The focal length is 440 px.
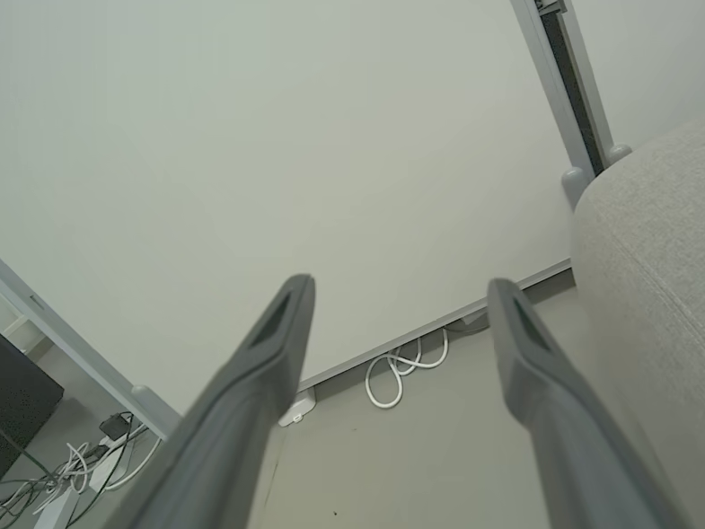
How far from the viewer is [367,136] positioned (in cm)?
70.0

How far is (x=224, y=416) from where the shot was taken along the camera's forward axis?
0.237 feet

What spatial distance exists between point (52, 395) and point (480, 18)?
2343 mm

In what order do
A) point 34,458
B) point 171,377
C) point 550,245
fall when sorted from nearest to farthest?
point 550,245
point 171,377
point 34,458

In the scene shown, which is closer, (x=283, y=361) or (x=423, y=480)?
(x=283, y=361)

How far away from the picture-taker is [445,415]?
0.758m

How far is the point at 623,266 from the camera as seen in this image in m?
0.338

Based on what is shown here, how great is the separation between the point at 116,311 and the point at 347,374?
48.6 cm

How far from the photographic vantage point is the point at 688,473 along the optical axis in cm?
26.7

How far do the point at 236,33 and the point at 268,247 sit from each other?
0.340 m

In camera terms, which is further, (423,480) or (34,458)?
(34,458)

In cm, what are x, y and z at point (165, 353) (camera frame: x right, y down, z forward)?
(-37.8, 18.1, 93.6)

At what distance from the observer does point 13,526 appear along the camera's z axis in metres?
1.341

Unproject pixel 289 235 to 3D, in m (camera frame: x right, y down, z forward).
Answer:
(-0.109, -0.051, 0.792)

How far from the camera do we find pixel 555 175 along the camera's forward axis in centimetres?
70.9

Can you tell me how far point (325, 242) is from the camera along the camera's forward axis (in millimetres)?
793

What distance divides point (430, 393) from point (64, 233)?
0.714m

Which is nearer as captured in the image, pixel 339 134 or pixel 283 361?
pixel 283 361

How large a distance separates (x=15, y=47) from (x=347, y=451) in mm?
834

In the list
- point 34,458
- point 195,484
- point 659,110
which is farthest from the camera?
point 34,458

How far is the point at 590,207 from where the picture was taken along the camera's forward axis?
0.429m

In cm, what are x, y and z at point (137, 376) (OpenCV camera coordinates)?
(-45.0, 23.7, 97.4)

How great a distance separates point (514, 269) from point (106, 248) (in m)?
0.737
